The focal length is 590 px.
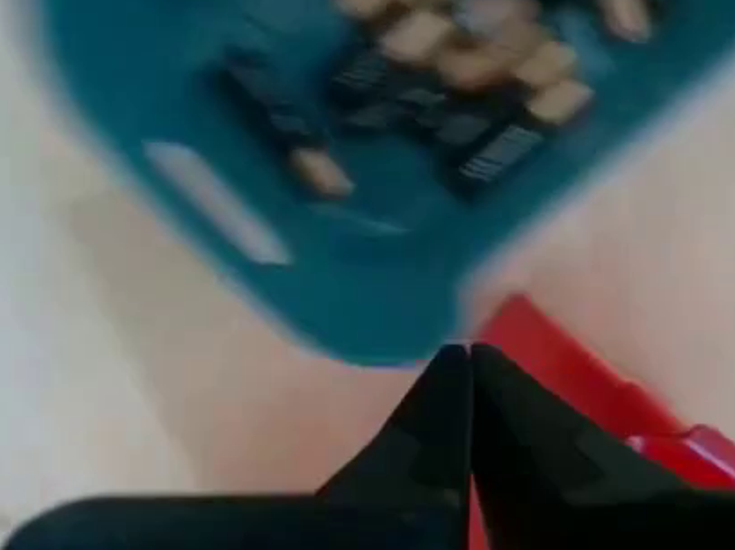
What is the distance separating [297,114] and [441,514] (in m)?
0.139

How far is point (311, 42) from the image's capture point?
6.08 inches

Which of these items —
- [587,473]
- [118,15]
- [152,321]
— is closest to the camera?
[587,473]

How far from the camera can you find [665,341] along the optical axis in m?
0.182

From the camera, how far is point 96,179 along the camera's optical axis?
16.4 cm

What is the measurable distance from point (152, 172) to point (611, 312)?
140 millimetres

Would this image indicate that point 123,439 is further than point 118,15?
Yes

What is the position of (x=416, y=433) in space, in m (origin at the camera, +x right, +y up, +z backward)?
(0.006, -0.019, -0.070)

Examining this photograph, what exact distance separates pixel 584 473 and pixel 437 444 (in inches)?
0.64

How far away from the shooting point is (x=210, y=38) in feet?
0.505

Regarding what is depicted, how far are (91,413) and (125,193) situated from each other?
0.069 m

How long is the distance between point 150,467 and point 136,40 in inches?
4.94

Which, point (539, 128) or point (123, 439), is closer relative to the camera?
point (539, 128)

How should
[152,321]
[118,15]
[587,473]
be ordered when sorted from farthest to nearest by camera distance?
[152,321], [118,15], [587,473]

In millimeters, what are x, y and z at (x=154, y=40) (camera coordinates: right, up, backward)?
(-54, 59, -154)

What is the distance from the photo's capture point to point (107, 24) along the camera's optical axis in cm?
15.3

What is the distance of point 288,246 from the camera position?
170 mm

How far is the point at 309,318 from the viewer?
0.176 meters

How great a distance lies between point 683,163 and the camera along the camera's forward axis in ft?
0.544

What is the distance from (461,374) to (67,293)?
130 mm

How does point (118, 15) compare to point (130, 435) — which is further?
point (130, 435)

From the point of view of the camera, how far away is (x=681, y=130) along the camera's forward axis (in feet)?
0.535

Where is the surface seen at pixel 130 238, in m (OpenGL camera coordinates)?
(-0.065, 0.010, -0.169)
